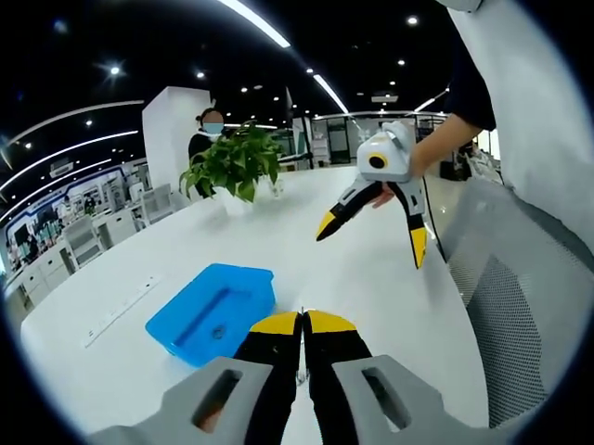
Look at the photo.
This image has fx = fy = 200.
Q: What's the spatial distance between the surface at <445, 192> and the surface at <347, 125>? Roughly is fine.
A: 11 feet
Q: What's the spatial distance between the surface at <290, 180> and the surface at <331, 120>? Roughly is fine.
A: 16 feet
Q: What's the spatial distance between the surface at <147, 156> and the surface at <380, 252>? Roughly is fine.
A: 14 feet
